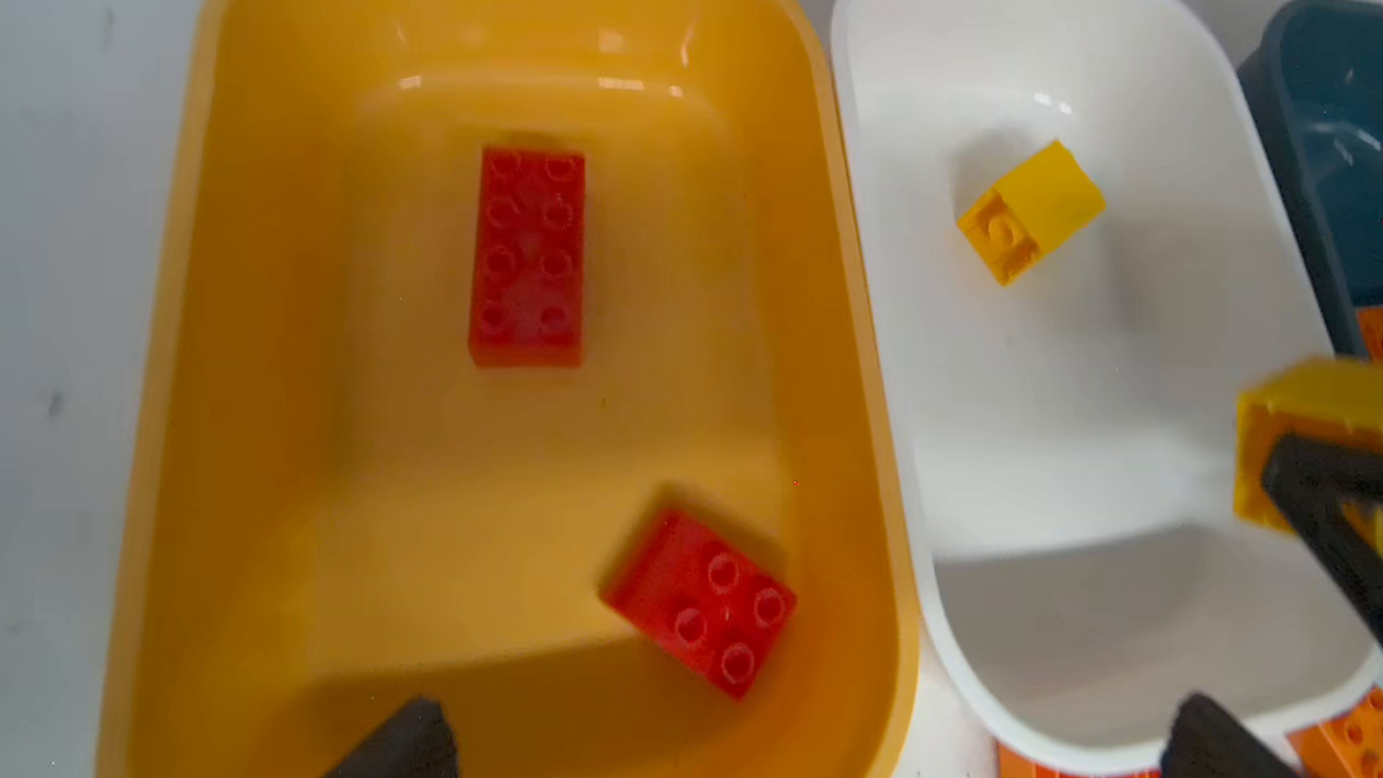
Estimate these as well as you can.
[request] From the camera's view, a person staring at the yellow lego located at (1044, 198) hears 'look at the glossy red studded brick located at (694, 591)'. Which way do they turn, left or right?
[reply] left
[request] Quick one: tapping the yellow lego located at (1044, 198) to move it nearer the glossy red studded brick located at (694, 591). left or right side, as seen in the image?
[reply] right
